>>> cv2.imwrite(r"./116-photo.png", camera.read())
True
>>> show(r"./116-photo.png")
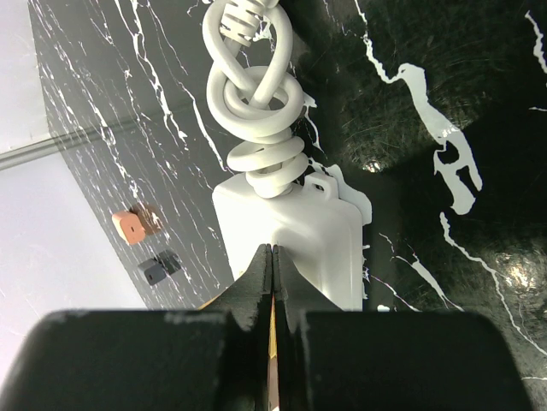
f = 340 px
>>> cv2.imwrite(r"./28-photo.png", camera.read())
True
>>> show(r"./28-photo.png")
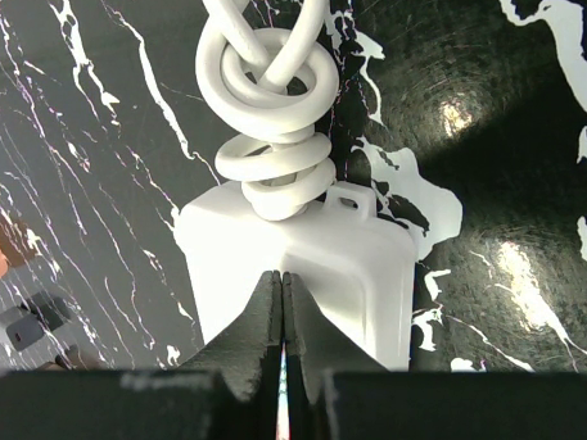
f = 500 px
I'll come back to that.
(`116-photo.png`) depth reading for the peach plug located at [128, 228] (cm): 47.6
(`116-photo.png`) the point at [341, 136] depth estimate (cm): 13.5
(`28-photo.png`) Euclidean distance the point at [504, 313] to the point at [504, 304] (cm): 0.3
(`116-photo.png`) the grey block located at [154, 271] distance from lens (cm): 49.6
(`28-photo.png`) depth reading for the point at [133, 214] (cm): 25.7
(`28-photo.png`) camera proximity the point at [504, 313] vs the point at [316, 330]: point at [316, 330]
